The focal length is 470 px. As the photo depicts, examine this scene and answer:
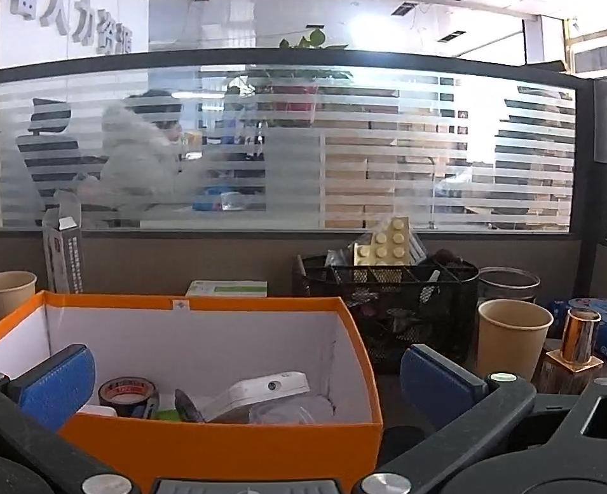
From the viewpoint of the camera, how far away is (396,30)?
4940 mm

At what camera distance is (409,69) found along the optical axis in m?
0.544

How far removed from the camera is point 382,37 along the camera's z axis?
16.317ft

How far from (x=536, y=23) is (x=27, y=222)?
5.789 meters

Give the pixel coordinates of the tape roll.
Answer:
(129, 393)

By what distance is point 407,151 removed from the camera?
0.567 meters

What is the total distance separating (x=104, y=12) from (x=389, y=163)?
3.658m

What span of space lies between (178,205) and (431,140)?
322mm

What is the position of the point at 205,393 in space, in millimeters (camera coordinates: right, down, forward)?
(-92, 141, 434)

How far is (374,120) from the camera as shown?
21.88 inches

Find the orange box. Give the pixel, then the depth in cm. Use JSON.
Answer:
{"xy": [225, 443], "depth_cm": 22.9}

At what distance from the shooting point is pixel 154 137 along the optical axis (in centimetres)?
54.2

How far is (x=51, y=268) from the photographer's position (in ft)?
1.715

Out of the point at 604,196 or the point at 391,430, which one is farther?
the point at 604,196

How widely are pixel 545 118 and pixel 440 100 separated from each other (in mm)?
159

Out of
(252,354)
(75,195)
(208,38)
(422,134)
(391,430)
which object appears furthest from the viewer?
(208,38)

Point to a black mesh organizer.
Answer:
(390, 303)

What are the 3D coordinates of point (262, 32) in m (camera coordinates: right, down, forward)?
(-0.399, -2.324, 4.771)

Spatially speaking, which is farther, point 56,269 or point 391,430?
point 56,269

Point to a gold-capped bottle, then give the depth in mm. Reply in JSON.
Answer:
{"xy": [578, 344], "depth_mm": 323}

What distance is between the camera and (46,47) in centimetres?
236.8
